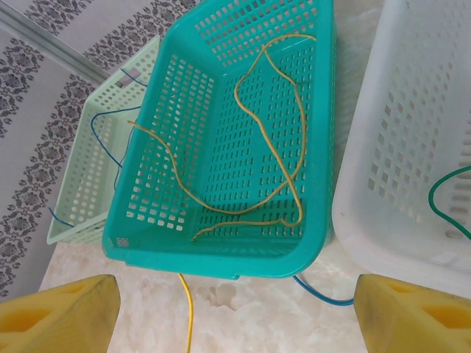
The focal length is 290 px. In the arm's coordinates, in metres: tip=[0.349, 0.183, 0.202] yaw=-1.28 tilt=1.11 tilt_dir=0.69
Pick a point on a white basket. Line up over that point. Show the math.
White basket: pixel (409, 137)
Spot straight below the gripper: (387, 319)
Gap right in the image ≈ 0.057 m
Gap up in the image ≈ 0.111 m
Image right, in the arm's axes = (cos(yaw), sin(yaw)) = (cos(-1.28), sin(-1.28)) = (0.287, -0.958)
Image up, in the arm's axes = (-sin(yaw), cos(yaw)) = (0.958, 0.287)
Move = gap right * image right + gap up * image up = 0.057 * (0.287, -0.958) + 0.111 * (0.958, 0.287) = (0.123, -0.023) m
Target = tip + move = (0.349, 0.183) + (0.123, -0.023) = (0.472, 0.160) m
Length of the move = sqrt(0.123^2 + (-0.023)^2) = 0.125 m
Lined up before the move (within 0.02 m)? 0.125 >= 0.02, so no
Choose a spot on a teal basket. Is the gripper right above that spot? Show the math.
Teal basket: pixel (226, 163)
Spot straight below the gripper: (387, 319)
Gap right in the image ≈ -0.155 m
Gap up in the image ≈ 0.201 m
Image right, in the arm's axes = (cos(yaw), sin(yaw)) = (cos(-1.28), sin(-1.28)) = (0.287, -0.958)
Image up, in the arm's axes = (-sin(yaw), cos(yaw)) = (0.958, 0.287)
Move = gap right * image right + gap up * image up = -0.155 * (0.287, -0.958) + 0.201 * (0.958, 0.287) = (0.148, 0.206) m
Target = tip + move = (0.349, 0.183) + (0.148, 0.206) = (0.497, 0.389) m
Length of the move = sqrt(0.148^2 + 0.206^2) = 0.254 m
Lined up (within 0.02 m)? 0.254 >= 0.02, so no
